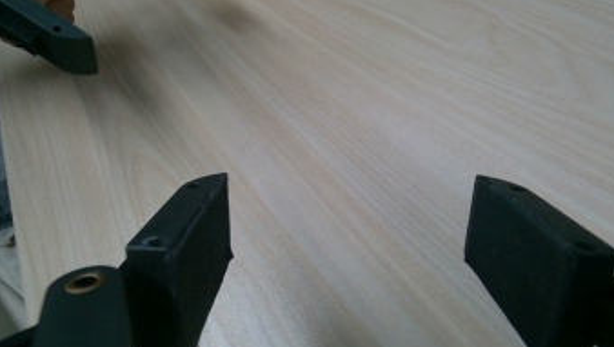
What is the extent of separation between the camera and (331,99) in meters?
0.19

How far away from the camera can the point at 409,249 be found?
0.14m

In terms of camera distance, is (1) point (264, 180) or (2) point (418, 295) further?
(1) point (264, 180)

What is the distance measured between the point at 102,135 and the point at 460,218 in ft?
0.63

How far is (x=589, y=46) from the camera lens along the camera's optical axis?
17.4 centimetres

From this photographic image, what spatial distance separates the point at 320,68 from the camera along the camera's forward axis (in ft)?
0.69

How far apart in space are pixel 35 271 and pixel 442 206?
6.89 inches

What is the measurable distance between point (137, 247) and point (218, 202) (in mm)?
26

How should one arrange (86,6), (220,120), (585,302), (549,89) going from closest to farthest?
(585,302), (549,89), (220,120), (86,6)

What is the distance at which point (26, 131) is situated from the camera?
0.24 m

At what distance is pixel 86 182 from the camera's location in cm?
20.2

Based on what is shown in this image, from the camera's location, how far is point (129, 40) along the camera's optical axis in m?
0.28

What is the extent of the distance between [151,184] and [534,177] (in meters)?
0.16

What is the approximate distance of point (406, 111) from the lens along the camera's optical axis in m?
0.18

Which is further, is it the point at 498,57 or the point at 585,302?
the point at 498,57

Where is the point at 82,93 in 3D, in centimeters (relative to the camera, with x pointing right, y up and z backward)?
(-14.6, 5.2, -25.6)

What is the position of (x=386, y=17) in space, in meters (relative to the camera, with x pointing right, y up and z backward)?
(0.045, 0.090, -0.225)

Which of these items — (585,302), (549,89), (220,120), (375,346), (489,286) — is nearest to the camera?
(585,302)

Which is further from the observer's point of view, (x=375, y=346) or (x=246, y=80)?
(x=246, y=80)

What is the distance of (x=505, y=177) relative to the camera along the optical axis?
0.15 meters

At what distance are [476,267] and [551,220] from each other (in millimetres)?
27

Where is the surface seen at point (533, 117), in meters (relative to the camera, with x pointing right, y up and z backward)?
(0.092, 0.023, -0.159)

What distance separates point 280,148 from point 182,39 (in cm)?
13.6
